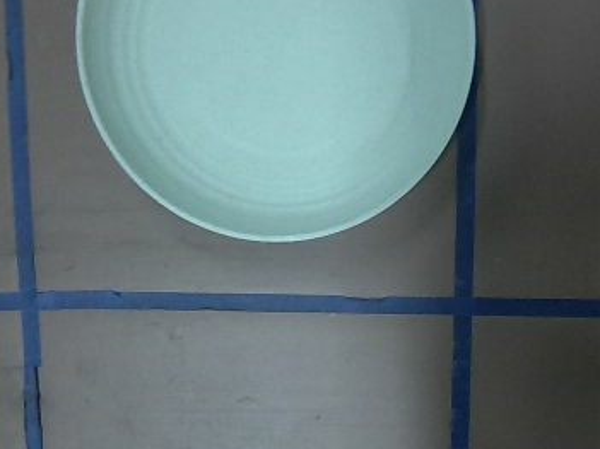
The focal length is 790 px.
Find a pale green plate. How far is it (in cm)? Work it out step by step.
Location: (277, 5)
Endpoints: (77, 44), (474, 44)
Size in the image = 474 − 77 = 397 px
Physical size ≈ 20.1 cm
Distance = focal length × physical size ÷ size in the image = 790 × 20.1 ÷ 397 = 40.0 cm
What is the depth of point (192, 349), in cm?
44.3
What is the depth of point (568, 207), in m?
0.422
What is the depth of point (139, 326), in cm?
44.3
